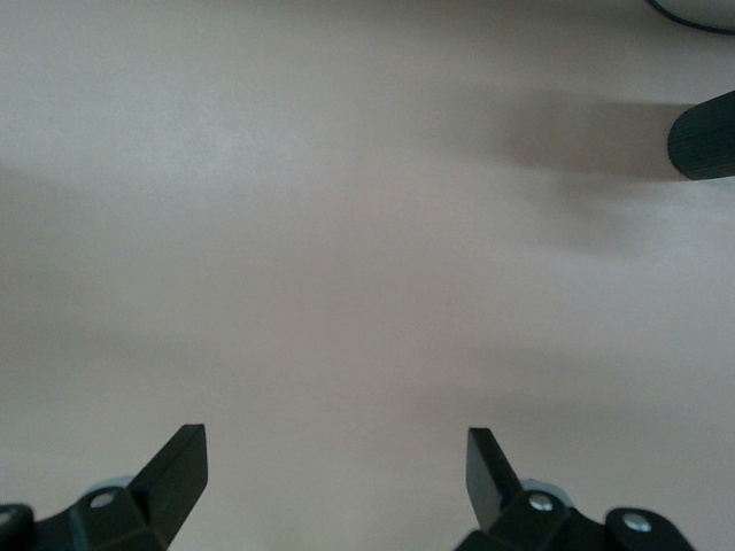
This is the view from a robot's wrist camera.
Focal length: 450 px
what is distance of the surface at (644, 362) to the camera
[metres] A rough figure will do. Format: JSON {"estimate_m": 0.60}
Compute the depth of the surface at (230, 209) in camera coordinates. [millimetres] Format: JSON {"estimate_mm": 588}
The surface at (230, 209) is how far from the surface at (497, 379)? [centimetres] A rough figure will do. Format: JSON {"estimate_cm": 43}
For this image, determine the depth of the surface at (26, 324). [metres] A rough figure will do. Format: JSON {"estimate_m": 0.62}
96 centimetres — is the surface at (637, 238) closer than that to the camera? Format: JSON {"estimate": true}
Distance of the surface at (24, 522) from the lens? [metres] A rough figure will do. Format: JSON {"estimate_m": 0.10}
